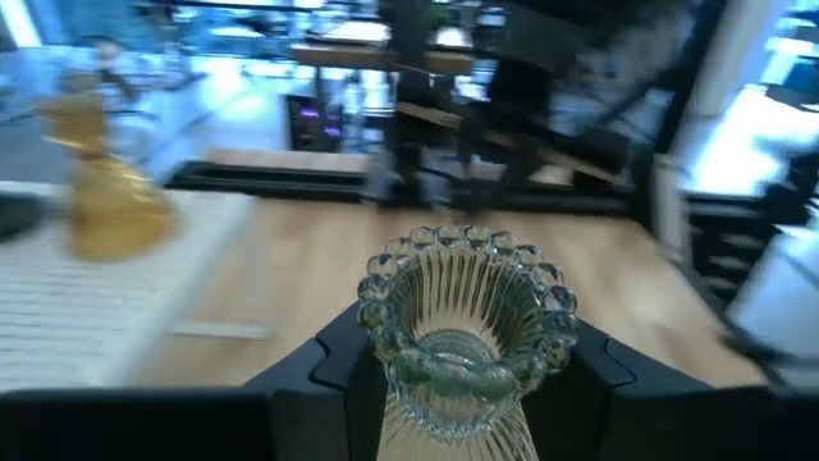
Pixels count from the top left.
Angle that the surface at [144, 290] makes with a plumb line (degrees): 89
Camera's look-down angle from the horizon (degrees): 33
